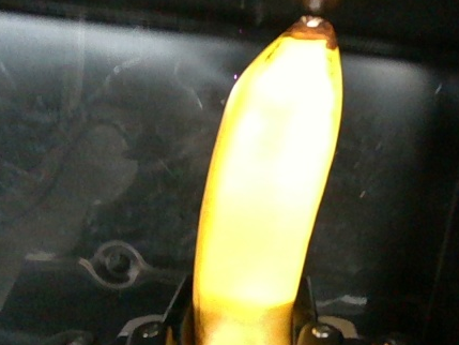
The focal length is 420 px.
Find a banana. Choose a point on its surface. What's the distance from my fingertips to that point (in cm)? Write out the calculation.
Where the fingertips would meet: pixel (245, 314), depth: about 16.4 cm
Banana: pixel (263, 219), depth: about 11.9 cm
Forward = object depth - fingertip depth = 11.9 - 16.4 = -4.5 cm
Right of the fingertips: about 0.8 cm
Down from the fingertips: about -4.5 cm
Distance = sqrt(forward^2 + right^2 + down^2) = sqrt((-4.5)^2 + 0.8^2 + (-4.5)^2) = 6.4 cm
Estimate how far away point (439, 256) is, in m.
0.192
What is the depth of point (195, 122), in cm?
17.7
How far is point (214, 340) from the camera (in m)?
0.127
